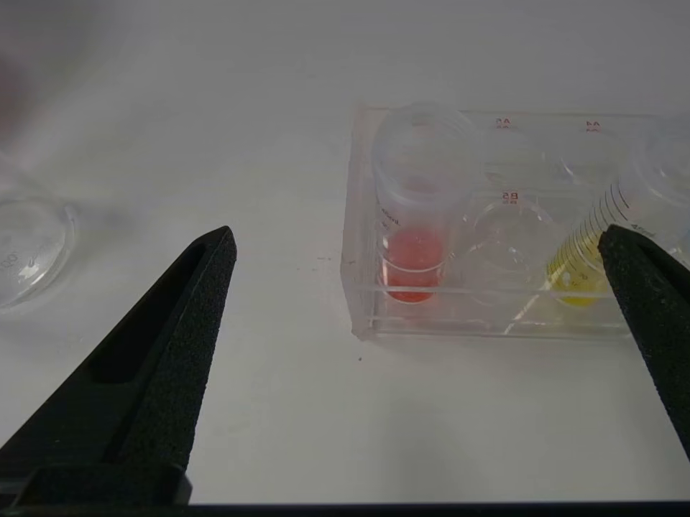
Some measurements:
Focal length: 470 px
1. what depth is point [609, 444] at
That's 202 millimeters.
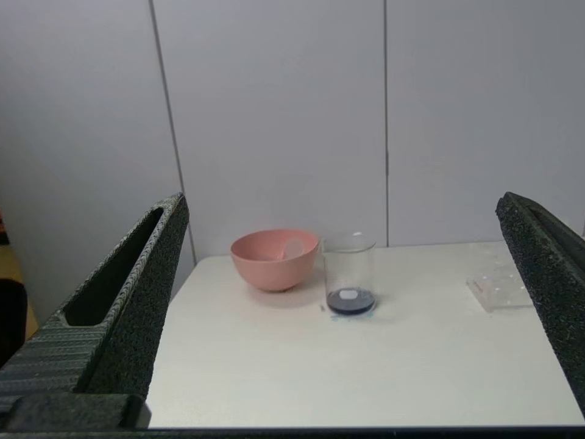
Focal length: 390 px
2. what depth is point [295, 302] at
That's 620 millimeters.
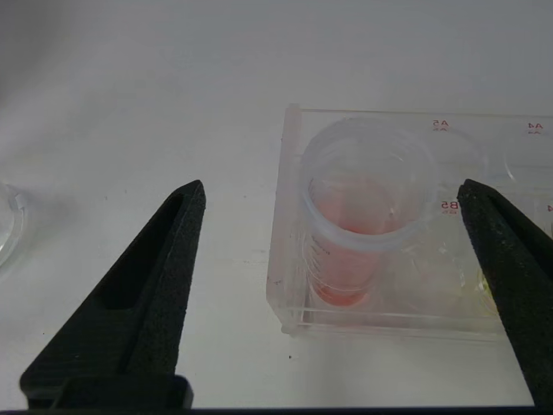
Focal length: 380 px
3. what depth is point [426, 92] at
That's 250 millimeters.
